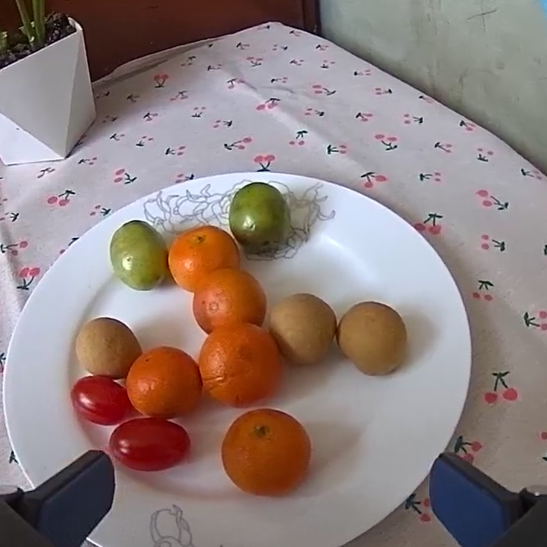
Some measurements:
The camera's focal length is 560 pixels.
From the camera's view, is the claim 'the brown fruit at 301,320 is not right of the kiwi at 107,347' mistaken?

yes

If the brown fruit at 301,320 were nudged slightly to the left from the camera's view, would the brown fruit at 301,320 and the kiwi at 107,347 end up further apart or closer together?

closer together

